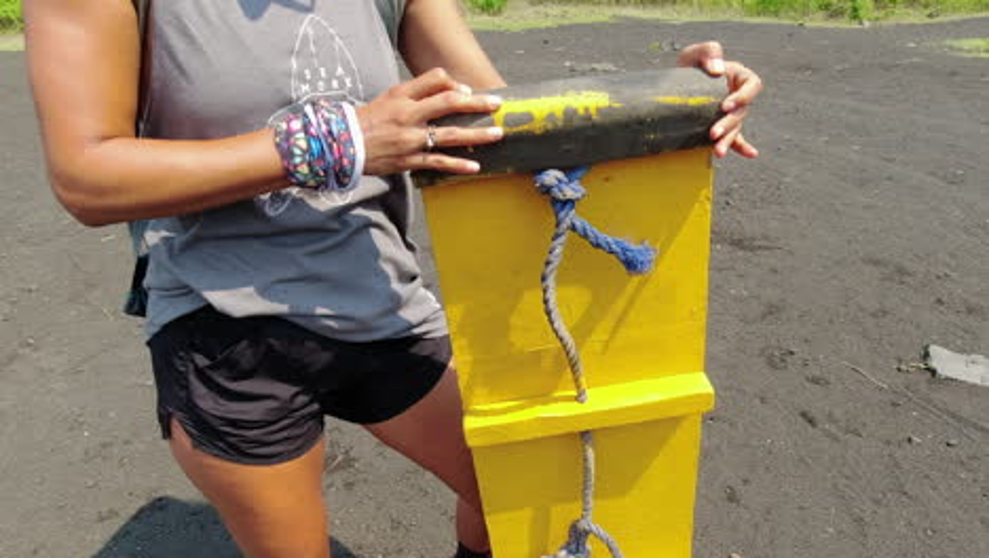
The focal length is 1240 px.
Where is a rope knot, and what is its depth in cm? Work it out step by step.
Location: (584, 229)
Edge pixels: (537, 174), (647, 271)
Apparent size = sqrt((647 - 537)^2 + (271 - 174)^2) = 147 px
Real size: about 15.8 cm
Depth = focal length * real size / apparent size = 1240 * 15.8 / 147 = 133.3 cm
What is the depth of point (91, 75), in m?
1.32
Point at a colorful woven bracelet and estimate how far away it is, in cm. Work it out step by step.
Location: (320, 144)
Edge pixels: (292, 106), (351, 187)
Apparent size = sqrt((351 - 292)^2 + (187 - 106)^2) = 100 px
Real size: about 10.6 cm
Depth = focal length * real size / apparent size = 1240 * 10.6 / 100 = 131.4 cm
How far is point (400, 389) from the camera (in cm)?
171.2
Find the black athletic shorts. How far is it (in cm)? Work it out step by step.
Location: (280, 383)
Edge pixels: (157, 385), (440, 377)
Apparent size = sqrt((440 - 157)^2 + (385 - 377)^2) = 283 px
Real size: about 36.1 cm
Depth = focal length * real size / apparent size = 1240 * 36.1 / 283 = 158.2 cm
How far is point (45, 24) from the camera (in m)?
1.31
